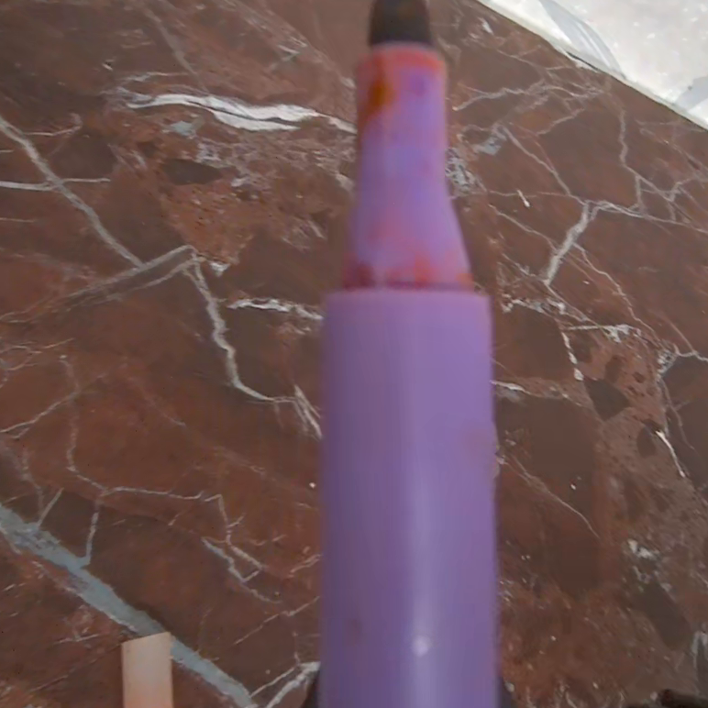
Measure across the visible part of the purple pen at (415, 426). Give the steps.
Physical size ≈ 1.6 cm
Edge pixels: (323, 427), (493, 426)
Apparent size = √((493 - 323)² + (427 - 426)²) = 170 px
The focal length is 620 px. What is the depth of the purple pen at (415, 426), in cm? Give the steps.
Distance = focal length × physical size / apparent size = 620 × 1.6 / 170 = 5.8 cm
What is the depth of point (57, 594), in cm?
21.9
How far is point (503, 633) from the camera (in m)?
0.278
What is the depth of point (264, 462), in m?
0.266
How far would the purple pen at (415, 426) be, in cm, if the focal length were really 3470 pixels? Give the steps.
Distance = focal length × physical size / apparent size = 3470 × 1.6 / 170 = 32.7 cm
